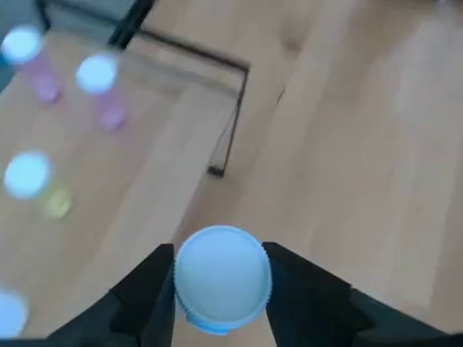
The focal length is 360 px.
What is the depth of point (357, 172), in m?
0.450
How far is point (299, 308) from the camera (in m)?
0.079
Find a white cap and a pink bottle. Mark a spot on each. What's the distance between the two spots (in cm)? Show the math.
White cap: at (95, 75), depth ≈ 25.4 cm
Pink bottle: at (22, 44), depth ≈ 26.4 cm
Offset in the image plane ≈ 6.3 cm
Depth offset = 26.4 − 25.4 = 1.0 cm
Total distance = √(offset in the image plane² + depth offset²) = √(6.3² + 1.0²) = 6.4 cm
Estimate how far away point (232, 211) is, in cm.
43.5
